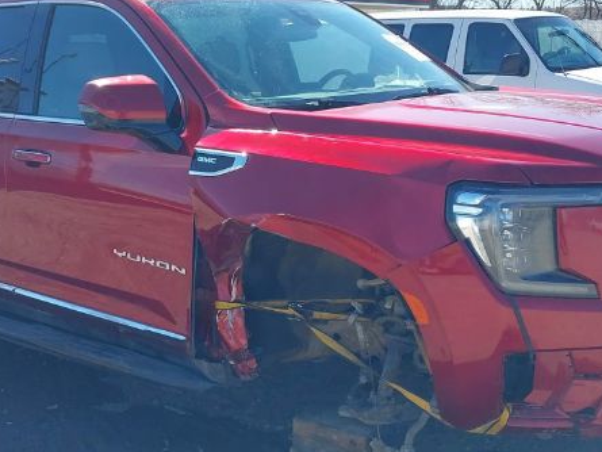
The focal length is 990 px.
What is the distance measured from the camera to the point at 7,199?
4781 millimetres

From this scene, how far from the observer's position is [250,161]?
3.67m

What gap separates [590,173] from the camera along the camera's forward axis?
3.22 metres

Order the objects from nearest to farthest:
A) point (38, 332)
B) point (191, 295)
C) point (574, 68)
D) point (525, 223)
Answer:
point (525, 223) < point (191, 295) < point (38, 332) < point (574, 68)

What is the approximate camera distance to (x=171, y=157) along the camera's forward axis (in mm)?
4033

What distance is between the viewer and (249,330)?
4.16 meters

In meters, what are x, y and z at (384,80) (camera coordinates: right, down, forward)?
(0.39, -0.67, 4.63)

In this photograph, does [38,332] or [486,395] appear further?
[38,332]

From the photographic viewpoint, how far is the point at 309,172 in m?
3.52

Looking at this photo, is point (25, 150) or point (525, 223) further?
point (25, 150)

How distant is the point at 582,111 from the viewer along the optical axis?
3.92 meters

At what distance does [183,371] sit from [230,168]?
931mm

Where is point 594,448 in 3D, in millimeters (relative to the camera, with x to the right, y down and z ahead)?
(1297, 985, 4417)

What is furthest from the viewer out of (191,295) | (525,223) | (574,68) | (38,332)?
(574,68)

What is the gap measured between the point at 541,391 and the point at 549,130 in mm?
895

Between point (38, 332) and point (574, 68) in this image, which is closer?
point (38, 332)

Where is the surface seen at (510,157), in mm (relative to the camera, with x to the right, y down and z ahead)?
(686, -223, 3289)

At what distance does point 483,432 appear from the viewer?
11.3 ft

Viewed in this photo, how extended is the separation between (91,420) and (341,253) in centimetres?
204

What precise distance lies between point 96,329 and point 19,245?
0.64 m

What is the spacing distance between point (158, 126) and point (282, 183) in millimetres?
803

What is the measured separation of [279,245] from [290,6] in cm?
153

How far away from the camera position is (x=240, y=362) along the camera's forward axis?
400cm
